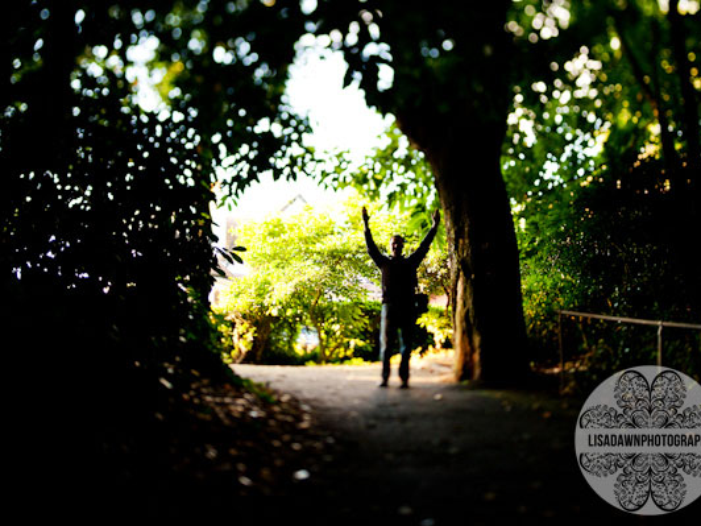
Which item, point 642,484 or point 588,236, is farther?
point 588,236

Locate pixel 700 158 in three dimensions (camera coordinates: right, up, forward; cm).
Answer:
(398, 118, 596)

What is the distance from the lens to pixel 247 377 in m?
6.72

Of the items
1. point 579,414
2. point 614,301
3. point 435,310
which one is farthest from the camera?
point 435,310

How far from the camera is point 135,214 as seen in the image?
20.7ft

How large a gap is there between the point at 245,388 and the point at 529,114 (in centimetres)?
480

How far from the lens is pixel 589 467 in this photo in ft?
13.9

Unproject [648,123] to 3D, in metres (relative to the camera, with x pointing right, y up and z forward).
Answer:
(3.40, 1.59, 5.97)

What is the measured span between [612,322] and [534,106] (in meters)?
3.49

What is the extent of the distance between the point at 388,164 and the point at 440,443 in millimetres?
5881

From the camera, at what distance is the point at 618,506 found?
12.7 ft

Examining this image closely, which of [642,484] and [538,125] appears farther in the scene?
[538,125]

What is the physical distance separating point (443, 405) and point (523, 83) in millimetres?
3444

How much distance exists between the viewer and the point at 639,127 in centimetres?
576

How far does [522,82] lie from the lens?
5.34 m

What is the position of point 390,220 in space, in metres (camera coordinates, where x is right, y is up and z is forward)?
(1.36, 1.42, 17.73)

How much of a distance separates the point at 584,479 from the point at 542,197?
5434 mm

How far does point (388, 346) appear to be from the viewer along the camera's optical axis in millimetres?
6599

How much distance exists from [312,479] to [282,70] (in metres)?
3.35

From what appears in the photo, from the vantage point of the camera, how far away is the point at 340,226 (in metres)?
18.2

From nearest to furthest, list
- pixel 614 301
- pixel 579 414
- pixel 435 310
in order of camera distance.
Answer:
pixel 579 414 < pixel 614 301 < pixel 435 310

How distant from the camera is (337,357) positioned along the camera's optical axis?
16752 mm

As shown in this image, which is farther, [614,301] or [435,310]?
[435,310]
